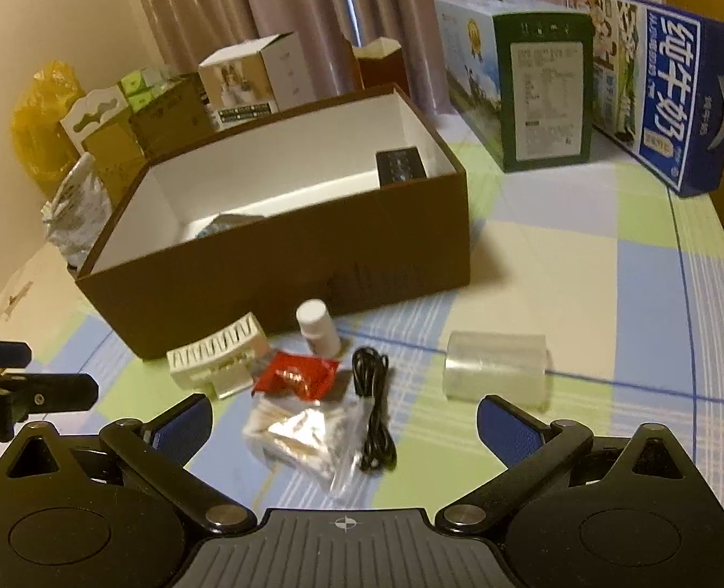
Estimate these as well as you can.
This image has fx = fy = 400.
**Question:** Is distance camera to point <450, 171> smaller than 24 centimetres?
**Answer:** no

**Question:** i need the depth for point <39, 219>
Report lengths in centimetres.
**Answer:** roughly 133.6 centimetres

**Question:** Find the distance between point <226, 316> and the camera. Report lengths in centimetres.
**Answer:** roughly 34.6 centimetres

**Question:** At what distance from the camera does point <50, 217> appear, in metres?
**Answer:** roughly 0.942 metres

